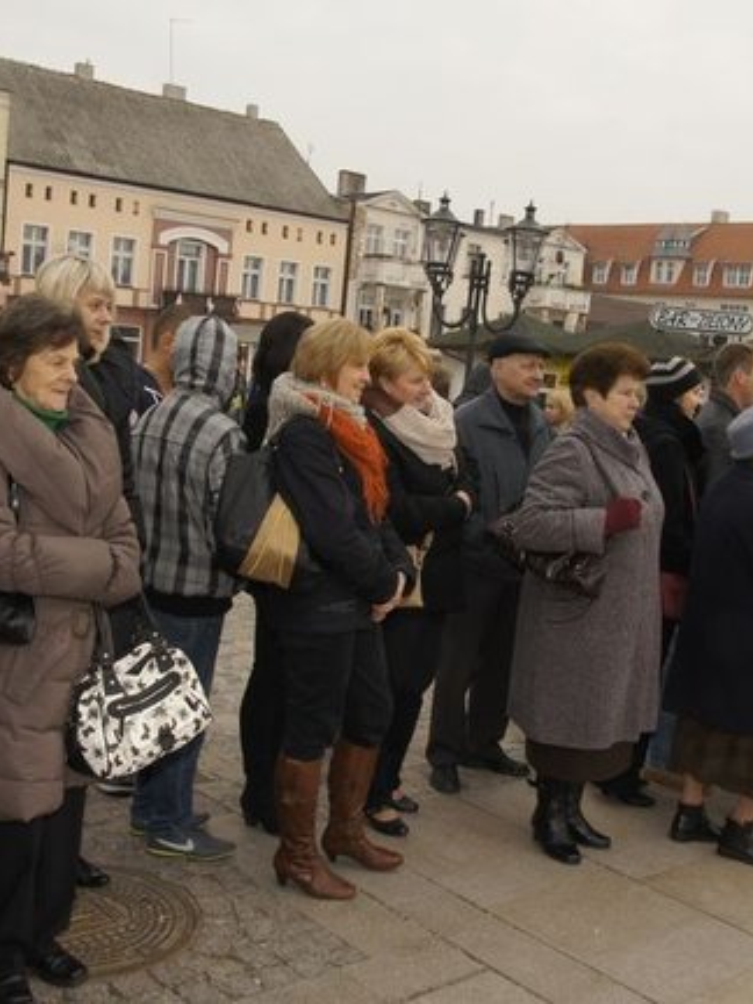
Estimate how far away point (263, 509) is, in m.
2.950
